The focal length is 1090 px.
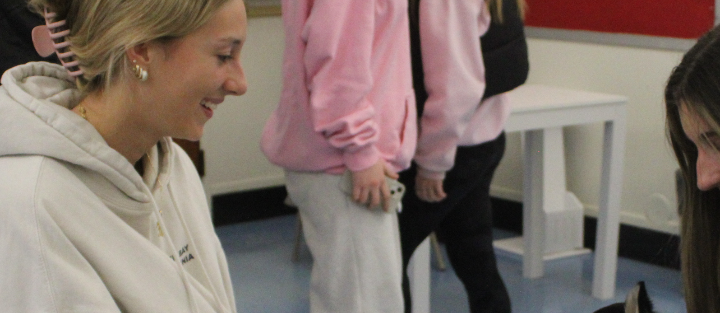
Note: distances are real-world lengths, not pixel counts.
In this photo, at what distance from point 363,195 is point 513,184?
2.91 meters

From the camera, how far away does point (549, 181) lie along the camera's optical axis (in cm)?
446

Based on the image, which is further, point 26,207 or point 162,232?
point 162,232

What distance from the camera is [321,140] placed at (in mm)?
2382

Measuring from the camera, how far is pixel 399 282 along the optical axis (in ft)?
8.13

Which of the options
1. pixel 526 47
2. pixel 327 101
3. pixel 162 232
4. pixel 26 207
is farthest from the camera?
pixel 526 47

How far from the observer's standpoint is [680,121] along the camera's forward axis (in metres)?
1.38

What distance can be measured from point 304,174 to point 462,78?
0.47 m

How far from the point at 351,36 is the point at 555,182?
237cm

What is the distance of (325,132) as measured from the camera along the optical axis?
7.65ft

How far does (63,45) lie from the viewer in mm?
1437

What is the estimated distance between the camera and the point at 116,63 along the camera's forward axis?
1410mm

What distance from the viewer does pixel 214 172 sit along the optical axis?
17.4 ft

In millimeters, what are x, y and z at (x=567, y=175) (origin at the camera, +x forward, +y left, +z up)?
(4872, -936, -86)

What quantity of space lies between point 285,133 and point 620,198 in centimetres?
251

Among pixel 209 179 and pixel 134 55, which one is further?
pixel 209 179

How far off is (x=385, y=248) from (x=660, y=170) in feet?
7.77

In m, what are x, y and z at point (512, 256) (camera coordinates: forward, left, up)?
(4.71, -0.66, -0.43)

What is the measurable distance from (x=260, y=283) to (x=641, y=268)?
1.62m

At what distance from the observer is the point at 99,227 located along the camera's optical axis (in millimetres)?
1342

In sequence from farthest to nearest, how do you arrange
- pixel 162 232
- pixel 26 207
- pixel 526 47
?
pixel 526 47
pixel 162 232
pixel 26 207

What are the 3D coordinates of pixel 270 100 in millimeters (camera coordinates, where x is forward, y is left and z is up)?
(5341, 425, 266)
